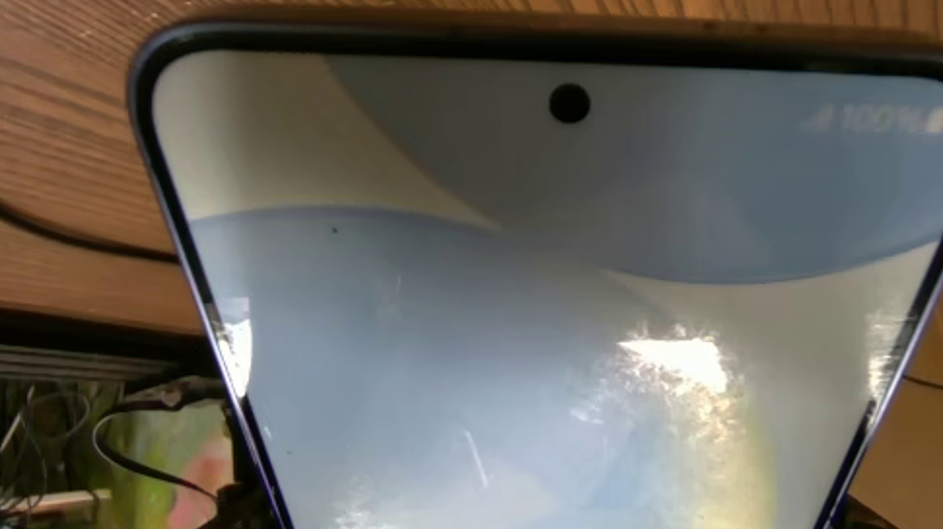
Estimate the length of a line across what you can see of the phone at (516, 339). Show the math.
Physical size: about 7.5 cm
Edges: (209, 328), (911, 354)
Size in pixels = sqrt((911 - 209)^2 + (354 - 328)^2) = 702 px
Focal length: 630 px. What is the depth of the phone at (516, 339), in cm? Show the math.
Distance = focal length * physical size / size in pixels = 630 * 7.5 / 702 = 6.7 cm
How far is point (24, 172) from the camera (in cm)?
21.6
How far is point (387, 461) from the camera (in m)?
0.077
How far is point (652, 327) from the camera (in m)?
0.066
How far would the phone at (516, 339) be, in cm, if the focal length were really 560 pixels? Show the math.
Distance = focal length * physical size / size in pixels = 560 * 7.5 / 702 = 6.0 cm
